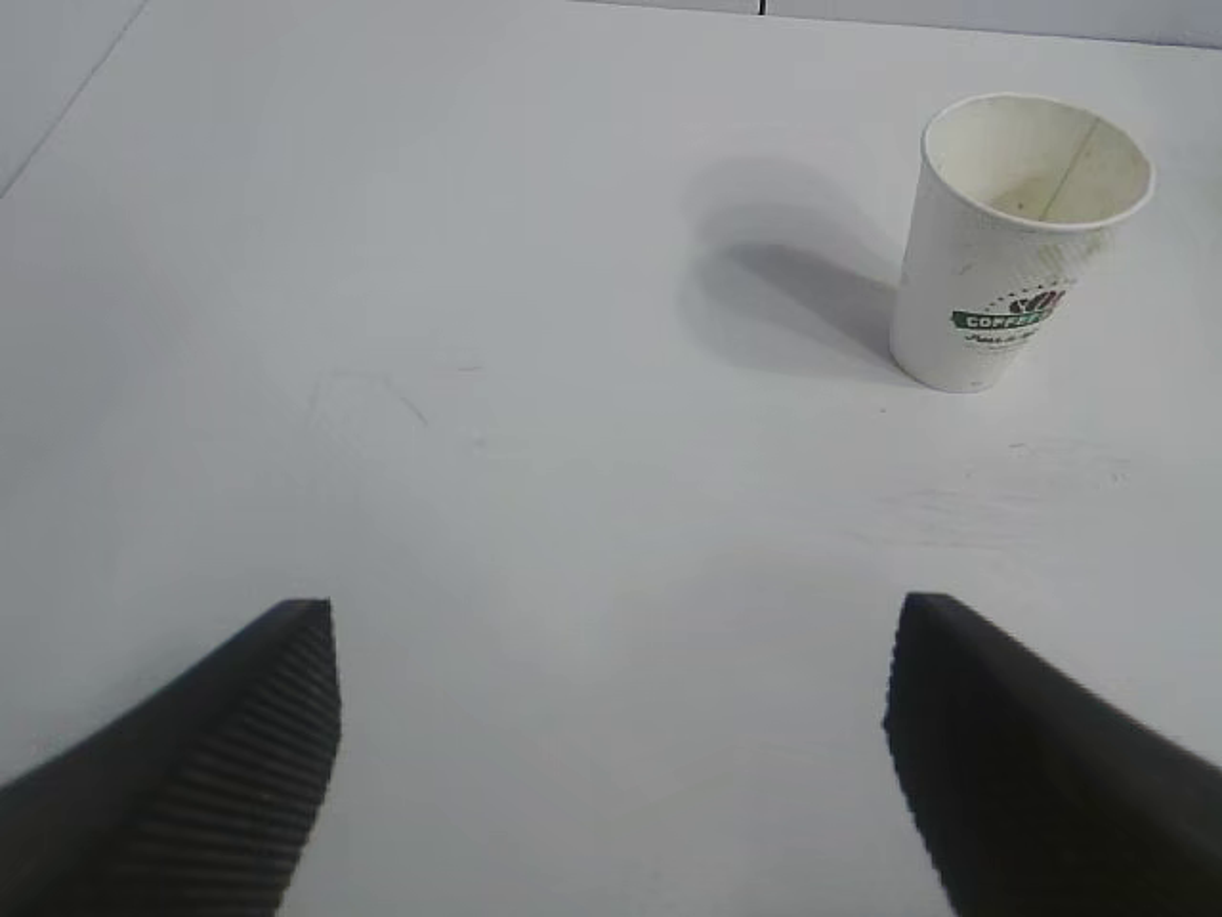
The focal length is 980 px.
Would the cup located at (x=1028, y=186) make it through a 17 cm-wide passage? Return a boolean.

true

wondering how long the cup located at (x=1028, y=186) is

12.6 cm

